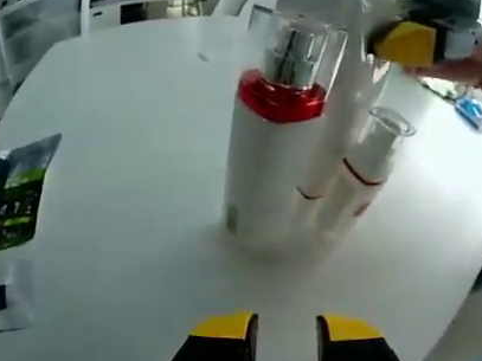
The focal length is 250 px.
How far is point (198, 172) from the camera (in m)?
0.24
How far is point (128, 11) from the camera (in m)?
1.94
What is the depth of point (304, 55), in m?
0.09
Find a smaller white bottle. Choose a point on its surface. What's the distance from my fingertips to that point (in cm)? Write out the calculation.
Where the fingertips would meet: pixel (271, 300), depth: about 12.4 cm
Smaller white bottle: pixel (365, 168), depth: about 14.9 cm
Ahead = object depth - fingertip depth = 14.9 - 12.4 = 2.5 cm
Right of the fingertips: about 5.8 cm
Down from the fingertips: about -7.2 cm
Distance = sqrt(ahead^2 + right^2 + down^2) = sqrt(2.5^2 + 5.8^2 + (-7.2)^2) = 9.6 cm
